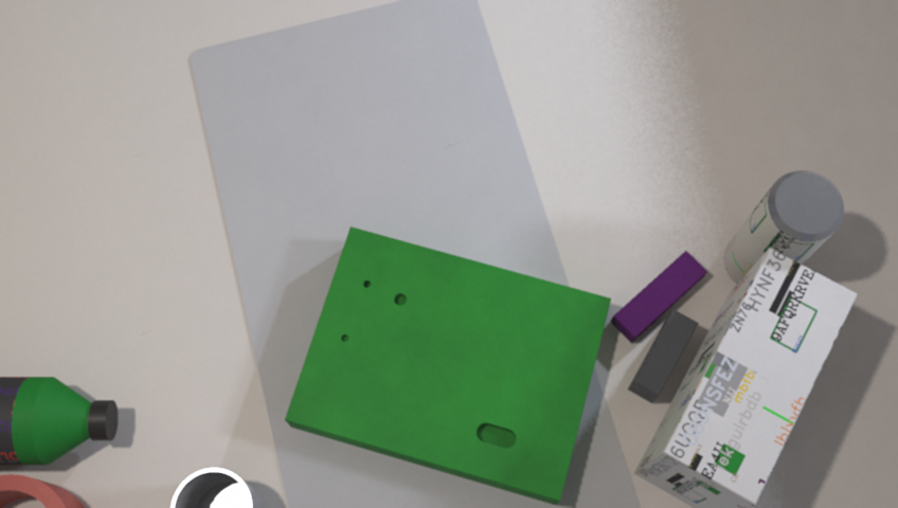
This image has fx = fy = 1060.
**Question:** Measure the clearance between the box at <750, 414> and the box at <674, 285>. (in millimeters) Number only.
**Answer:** 24

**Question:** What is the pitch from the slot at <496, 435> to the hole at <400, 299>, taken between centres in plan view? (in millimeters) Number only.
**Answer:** 127

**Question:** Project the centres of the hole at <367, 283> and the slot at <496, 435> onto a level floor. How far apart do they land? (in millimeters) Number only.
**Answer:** 153

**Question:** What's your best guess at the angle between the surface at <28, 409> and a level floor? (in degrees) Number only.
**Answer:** 5

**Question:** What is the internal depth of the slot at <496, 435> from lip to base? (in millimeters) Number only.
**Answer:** 11

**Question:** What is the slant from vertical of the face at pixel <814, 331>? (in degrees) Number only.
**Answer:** 90

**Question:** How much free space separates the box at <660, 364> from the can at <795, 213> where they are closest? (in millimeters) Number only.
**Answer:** 56

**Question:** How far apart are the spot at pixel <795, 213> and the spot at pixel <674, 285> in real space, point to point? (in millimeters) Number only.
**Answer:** 132

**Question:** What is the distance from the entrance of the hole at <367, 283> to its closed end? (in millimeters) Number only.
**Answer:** 8

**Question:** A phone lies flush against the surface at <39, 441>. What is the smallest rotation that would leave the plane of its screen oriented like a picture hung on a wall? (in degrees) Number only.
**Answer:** 40

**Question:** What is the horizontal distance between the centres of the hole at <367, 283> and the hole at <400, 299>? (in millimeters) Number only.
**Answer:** 29

